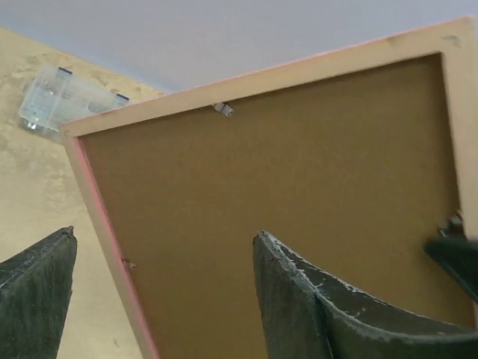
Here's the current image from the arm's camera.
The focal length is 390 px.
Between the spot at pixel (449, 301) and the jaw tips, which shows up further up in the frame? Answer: the jaw tips
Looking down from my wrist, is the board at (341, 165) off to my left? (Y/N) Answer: N
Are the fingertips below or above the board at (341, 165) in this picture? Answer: below
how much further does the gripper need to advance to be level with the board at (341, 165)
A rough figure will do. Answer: approximately 4 inches
